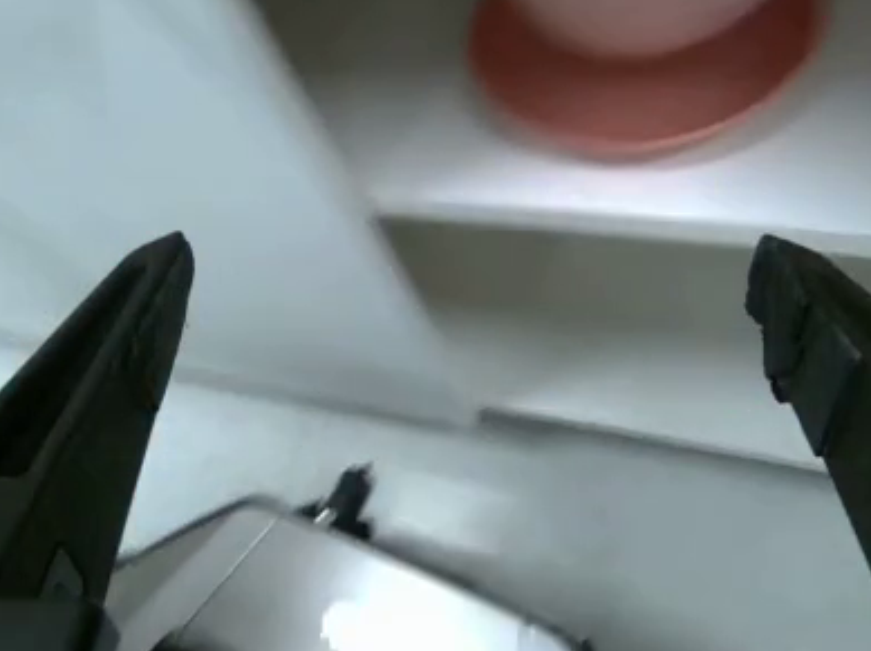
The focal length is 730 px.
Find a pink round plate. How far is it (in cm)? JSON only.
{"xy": [610, 108], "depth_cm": 32.9}
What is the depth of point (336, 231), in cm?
37.4
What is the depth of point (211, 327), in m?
0.577
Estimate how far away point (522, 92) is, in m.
0.346
